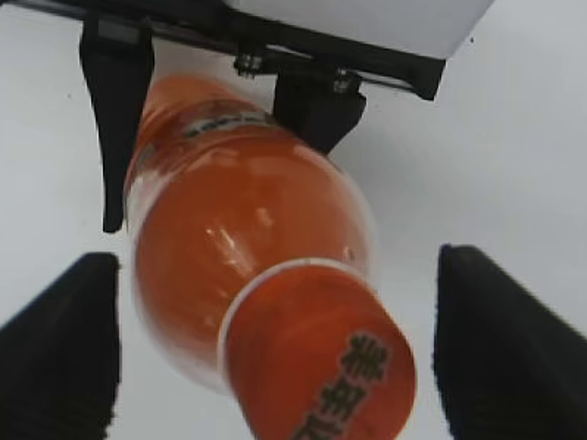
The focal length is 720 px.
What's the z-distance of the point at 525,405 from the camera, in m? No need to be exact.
0.09 metres

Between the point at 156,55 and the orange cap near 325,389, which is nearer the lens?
the orange cap near 325,389

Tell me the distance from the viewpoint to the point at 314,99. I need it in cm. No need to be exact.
25 centimetres

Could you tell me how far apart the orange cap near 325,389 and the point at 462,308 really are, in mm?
26 millimetres

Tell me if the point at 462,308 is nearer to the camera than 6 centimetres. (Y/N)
N

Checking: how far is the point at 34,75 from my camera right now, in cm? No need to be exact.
31 centimetres

